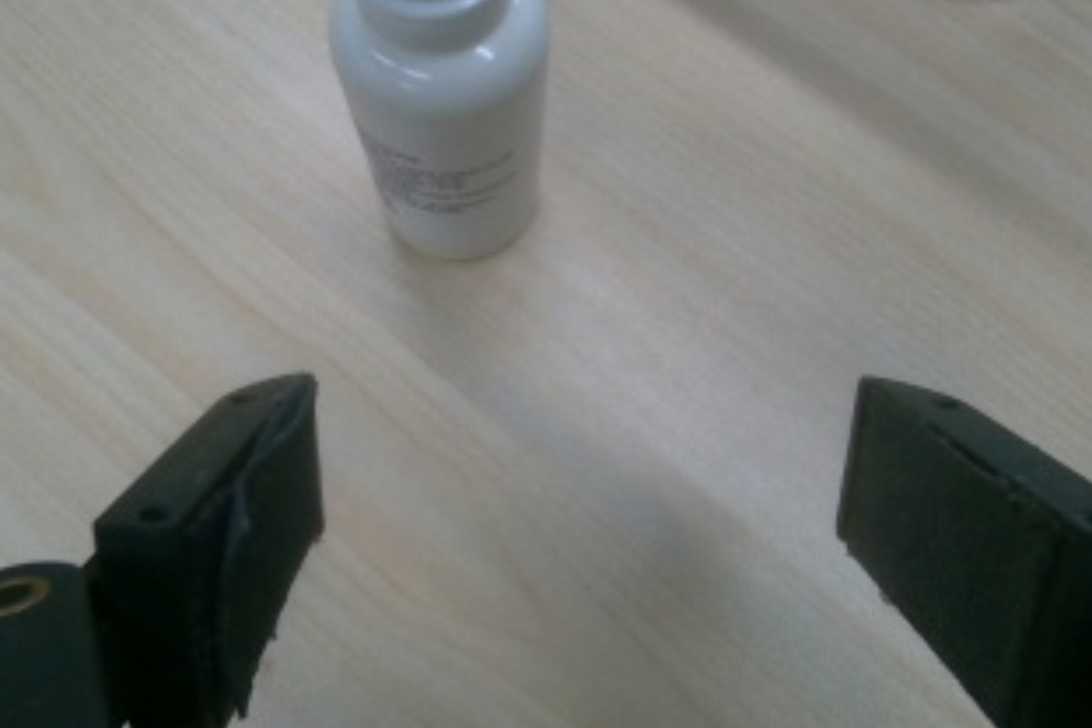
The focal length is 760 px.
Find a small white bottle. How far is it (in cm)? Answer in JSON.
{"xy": [442, 8], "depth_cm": 8.9}
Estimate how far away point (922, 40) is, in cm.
15.8
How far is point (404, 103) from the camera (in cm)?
10.0
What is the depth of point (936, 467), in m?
0.079
